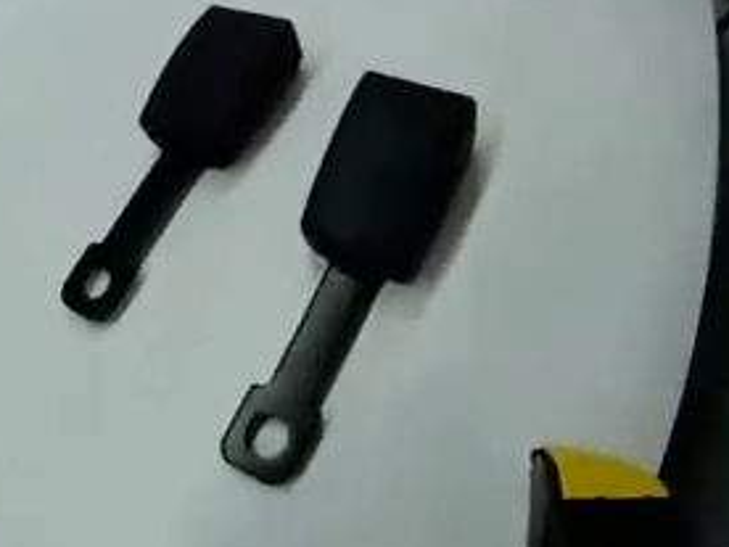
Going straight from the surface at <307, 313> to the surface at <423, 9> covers 16.9 cm.
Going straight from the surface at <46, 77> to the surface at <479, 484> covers 29.3 cm.
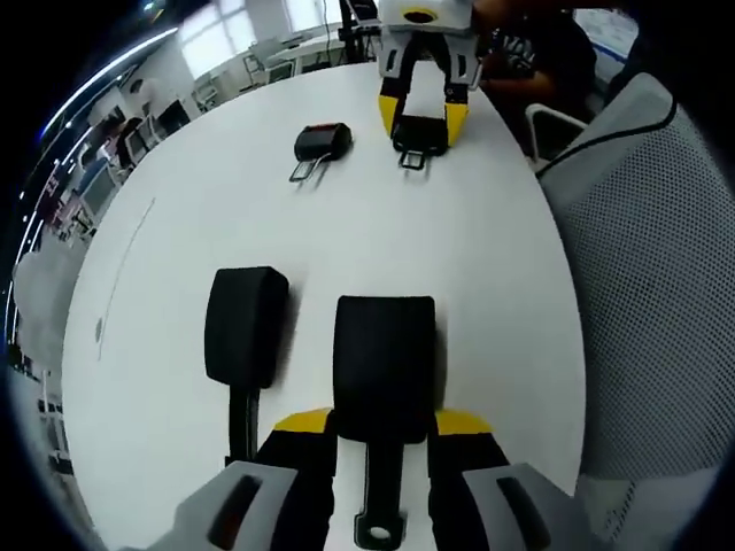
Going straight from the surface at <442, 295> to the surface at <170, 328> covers 22.3 cm.
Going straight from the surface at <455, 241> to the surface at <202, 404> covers 21.7 cm.
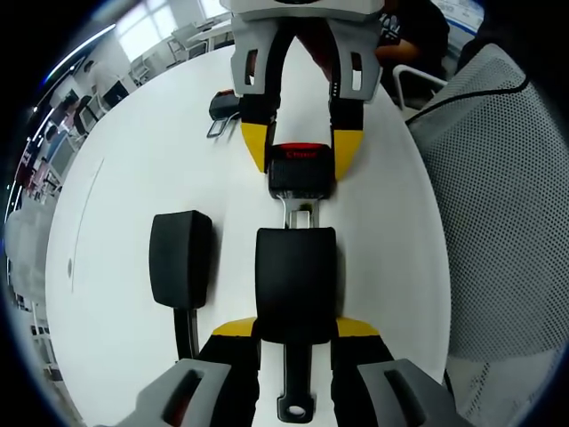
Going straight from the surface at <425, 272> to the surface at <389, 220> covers 5.5 cm.
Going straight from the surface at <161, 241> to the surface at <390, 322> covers 18.2 cm.
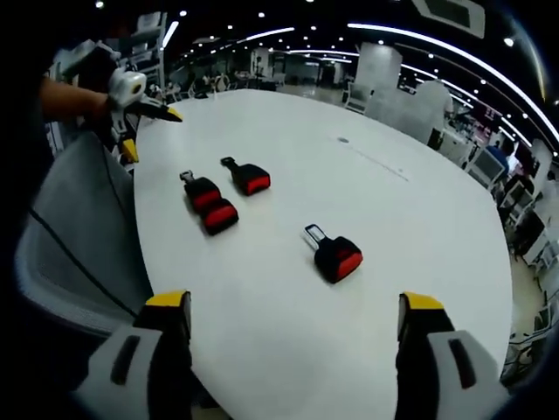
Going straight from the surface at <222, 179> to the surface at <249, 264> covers 19.9 cm.
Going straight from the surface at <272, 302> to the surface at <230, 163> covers 30.8 cm.
